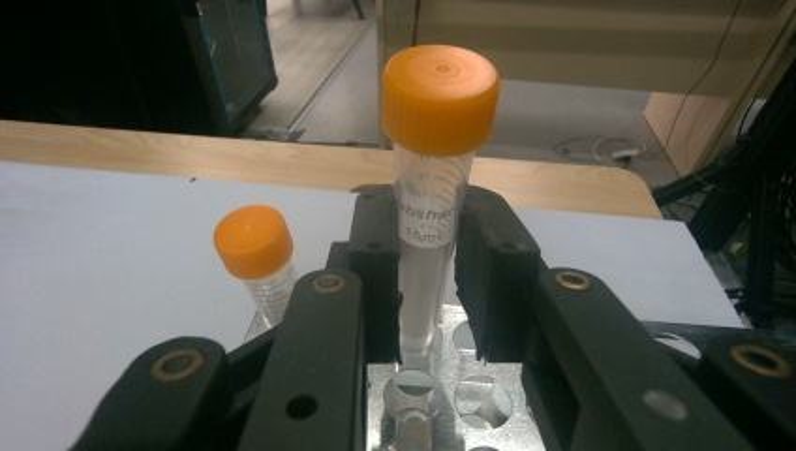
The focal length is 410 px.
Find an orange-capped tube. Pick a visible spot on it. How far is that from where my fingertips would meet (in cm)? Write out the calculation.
Where the fingertips would meet: at (429, 256), depth ≈ 11.2 cm
Orange-capped tube: at (252, 239), depth ≈ 11.2 cm
Forward = object depth - fingertip depth = 11.2 - 11.2 = 0.0 cm
Right of the fingertips ≈ -4.9 cm
Down from the fingertips ≈ -0.5 cm
Total distance = sqrt(forward^2 + right^2 + down^2) = sqrt(0.0^2 + (-4.9)^2 + (-0.5)^2) = 4.9 cm
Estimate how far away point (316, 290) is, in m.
0.071
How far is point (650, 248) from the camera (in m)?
0.285
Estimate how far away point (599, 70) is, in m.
1.269
